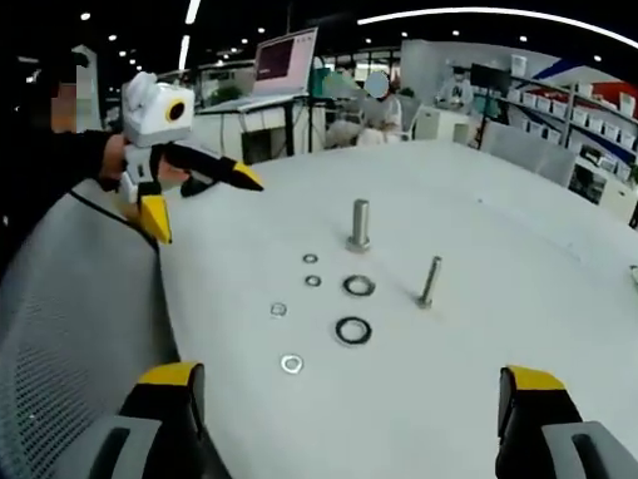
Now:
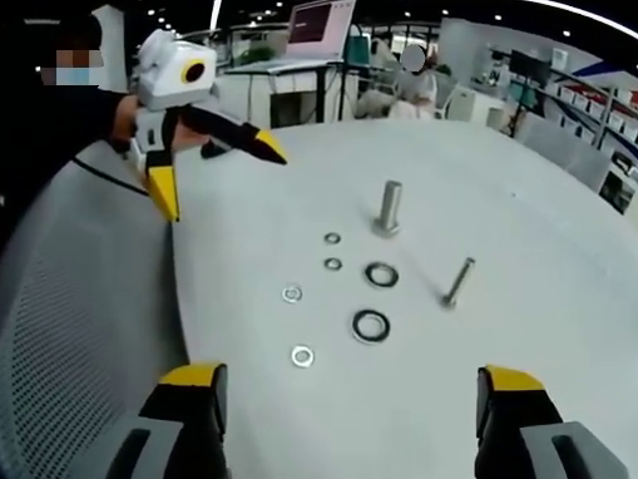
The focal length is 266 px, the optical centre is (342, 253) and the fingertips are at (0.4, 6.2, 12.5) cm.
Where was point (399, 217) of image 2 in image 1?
[369, 232]
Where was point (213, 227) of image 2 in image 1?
[199, 257]
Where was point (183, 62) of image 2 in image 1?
[166, 101]
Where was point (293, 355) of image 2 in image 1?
[282, 363]
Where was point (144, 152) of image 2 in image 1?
[136, 183]
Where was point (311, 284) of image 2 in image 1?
[294, 300]
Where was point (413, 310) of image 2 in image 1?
[391, 314]
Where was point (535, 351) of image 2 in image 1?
[517, 340]
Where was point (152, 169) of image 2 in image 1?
[144, 198]
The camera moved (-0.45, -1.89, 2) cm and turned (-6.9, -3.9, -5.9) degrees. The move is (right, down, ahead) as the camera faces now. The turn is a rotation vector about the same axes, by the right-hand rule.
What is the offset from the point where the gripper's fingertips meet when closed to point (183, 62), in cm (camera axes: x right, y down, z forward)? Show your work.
Match in image 1: (166, 101)
Lens distortion: too large to triangulate
Estimated depth ≈ 15.4 cm
Right of the camera ≈ -13.7 cm
Down from the camera ≈ -16.5 cm
From the fingertips = (right, down, depth) - fingertips = (-13.7, -16.5, 15.4) - (0.4, 6.2, 12.5) = (-14.1, -22.7, 2.9) cm
If I closed now, would that point be between the fingertips? no
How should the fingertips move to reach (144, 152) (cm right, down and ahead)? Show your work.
Match in image 1: (136, 183)
Lens distortion: too large to triangulate
Estimated depth ≈ 16.7 cm
Right of the camera ≈ -16.6 cm
Down from the camera ≈ -8.5 cm
From the fingertips = (right, down, depth) - fingertips = (-16.6, -8.5, 16.7) - (0.4, 6.2, 12.5) = (-17.0, -14.7, 4.2) cm
If I closed now, would that point be between the fingertips? no
